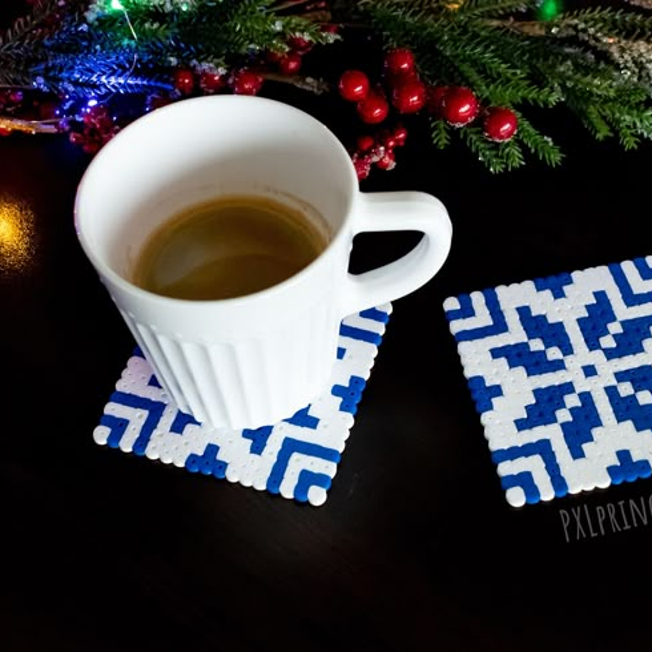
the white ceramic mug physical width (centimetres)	10.3
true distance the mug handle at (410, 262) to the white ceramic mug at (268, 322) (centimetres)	6.7
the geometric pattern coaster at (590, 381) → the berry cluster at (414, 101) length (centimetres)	13.9
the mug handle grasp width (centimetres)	3.6
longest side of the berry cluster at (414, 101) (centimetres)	7.4
